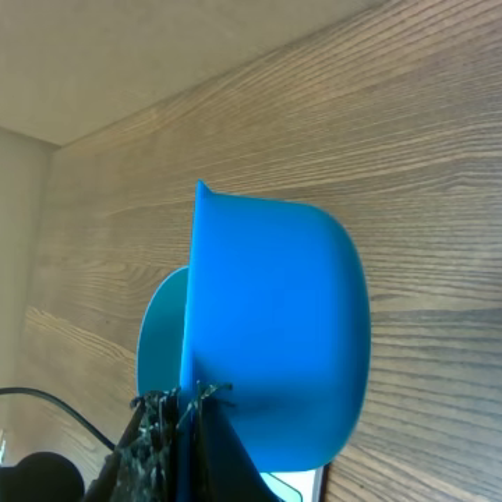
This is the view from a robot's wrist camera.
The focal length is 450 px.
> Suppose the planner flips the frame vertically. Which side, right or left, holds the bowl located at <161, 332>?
left
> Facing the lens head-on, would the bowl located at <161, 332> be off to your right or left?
right
